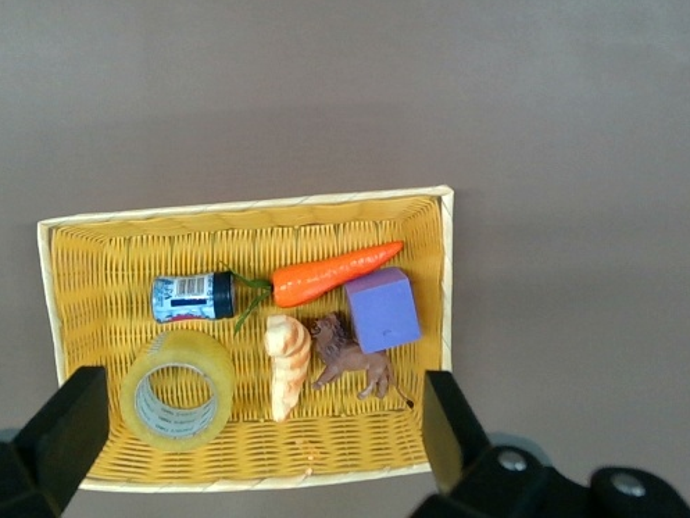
would moving the tape left put more distance between it and the gripper? Yes or no?
Yes
Would the small bottle need to be nudged right or left to be horizontally centred in the image?
Right
The purple block at <381, 299>: which way does the tape have to move to get there, right or left?
Right
